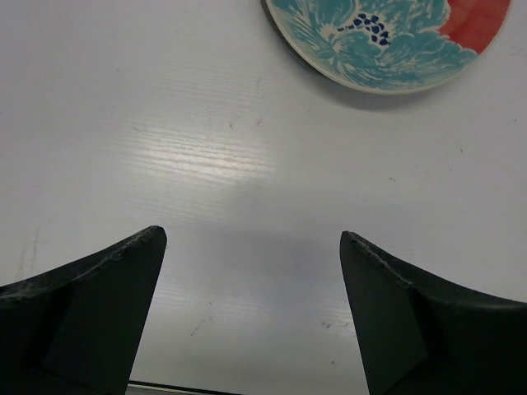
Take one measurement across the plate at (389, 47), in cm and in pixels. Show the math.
Actual size ≈ 16.5 cm
Opposite edges: (291, 46), (487, 46)
Apparent size = 487 - 291 = 196 px
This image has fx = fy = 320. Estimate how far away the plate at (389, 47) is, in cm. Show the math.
Depth = focal length × actual size / apparent size = 320 × 16.5 / 196 = 26.9 cm
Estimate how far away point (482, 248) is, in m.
0.325
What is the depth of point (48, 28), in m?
0.293
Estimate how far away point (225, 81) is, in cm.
30.4
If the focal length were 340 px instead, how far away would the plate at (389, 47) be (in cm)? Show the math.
Depth = focal length × actual size / apparent size = 340 × 16.5 / 196 = 28.6 cm
